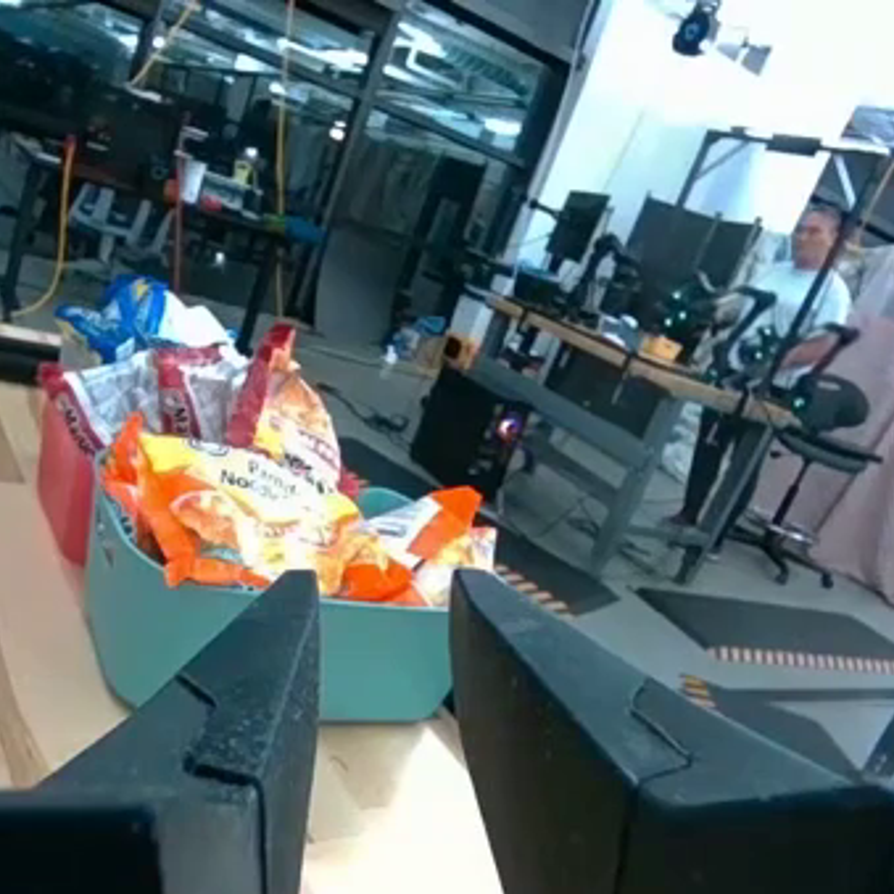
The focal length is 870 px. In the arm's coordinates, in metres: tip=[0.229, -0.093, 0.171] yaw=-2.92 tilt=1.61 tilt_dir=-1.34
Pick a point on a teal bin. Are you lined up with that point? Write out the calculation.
Teal bin: pixel (143, 647)
Spot straight below the gripper: below the picture
Gap right in the picture ≈ -0.036 m
Gap up in the picture ≈ 0.225 m
Picture right, in the arm's axes = (cos(yaw), sin(yaw)) = (cos(-2.92), sin(-2.92)) = (-0.976, -0.220)
Picture up, in the arm's axes = (-sin(yaw), cos(yaw)) = (0.220, -0.976)
Move = gap right × picture right + gap up × picture up = -0.036 × (-0.976, -0.220) + 0.225 × (0.220, -0.976) = (0.085, -0.212) m
Goal = tip + move = (0.229, -0.093) + (0.085, -0.212) = (0.314, -0.305) m
Distance to move = √(0.085² + (-0.212)²) = 0.228 m
Lined up (within 0.02 m)? 0.228 ≥ 0.02, so no
